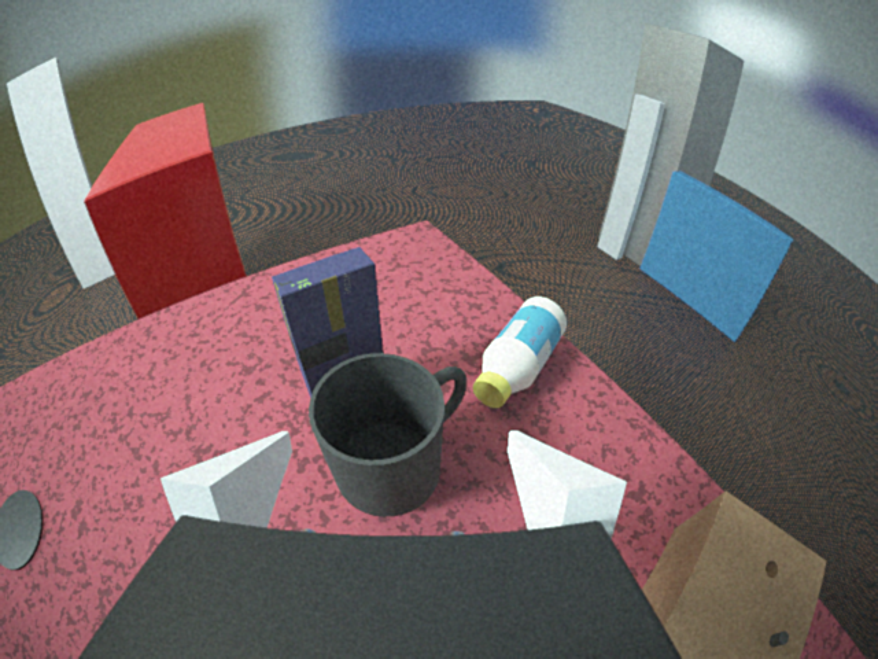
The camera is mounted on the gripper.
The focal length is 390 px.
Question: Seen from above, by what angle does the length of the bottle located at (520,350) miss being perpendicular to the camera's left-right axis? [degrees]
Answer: 33

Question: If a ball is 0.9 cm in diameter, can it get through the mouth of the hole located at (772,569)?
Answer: Yes.

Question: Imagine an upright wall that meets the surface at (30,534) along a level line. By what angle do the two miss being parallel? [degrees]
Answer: 89

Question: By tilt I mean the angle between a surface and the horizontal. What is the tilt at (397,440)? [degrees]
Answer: 0

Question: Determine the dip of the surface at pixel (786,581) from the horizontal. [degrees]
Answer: 0

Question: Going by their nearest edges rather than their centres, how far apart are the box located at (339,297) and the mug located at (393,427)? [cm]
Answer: 2.9

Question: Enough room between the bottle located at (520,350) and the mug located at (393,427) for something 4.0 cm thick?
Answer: No.

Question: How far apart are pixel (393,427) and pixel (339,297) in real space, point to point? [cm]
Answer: 12.3

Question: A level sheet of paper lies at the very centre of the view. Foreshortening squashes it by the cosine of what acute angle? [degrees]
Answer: 46

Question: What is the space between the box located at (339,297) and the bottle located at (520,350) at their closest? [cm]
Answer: 7.6

